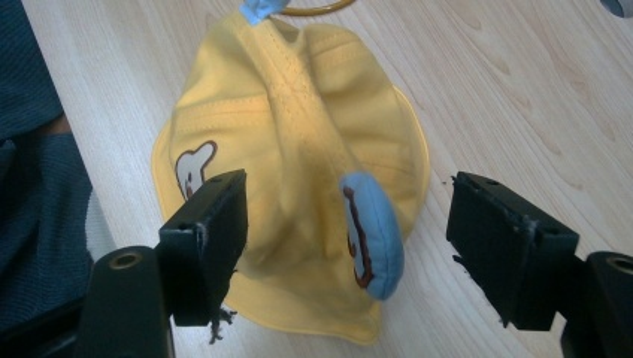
What's nearer the camera in this picture, pixel (459, 23) or pixel (429, 246)? pixel (429, 246)
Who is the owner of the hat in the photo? The photo does not show who owns the hat.
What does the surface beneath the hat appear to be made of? It appears to be made of wood or a wood-effect laminate.
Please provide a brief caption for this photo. Yellow hat between black gripper fingers
does the point near (35, 202) sit further than 600mm away from the lens
Write 1 for yes and 0 for no. 0
Find the depth of pixel (393, 48). Answer in mm. 284mm
